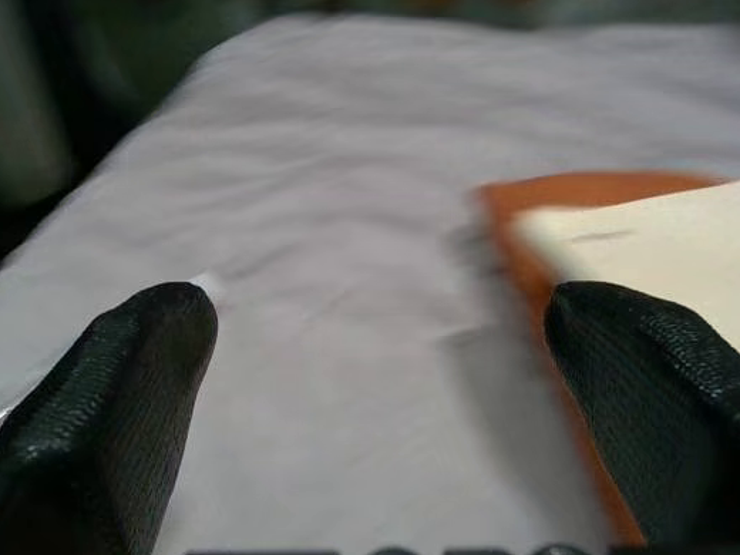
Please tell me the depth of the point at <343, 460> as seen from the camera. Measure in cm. 34.3 cm
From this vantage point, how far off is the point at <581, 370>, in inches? 3.6 in
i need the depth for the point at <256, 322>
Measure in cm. 43.0 cm
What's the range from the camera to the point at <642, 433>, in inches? 3.0 in
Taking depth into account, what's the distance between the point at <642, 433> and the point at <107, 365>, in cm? 6.7 cm
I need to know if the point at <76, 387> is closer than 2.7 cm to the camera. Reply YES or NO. NO
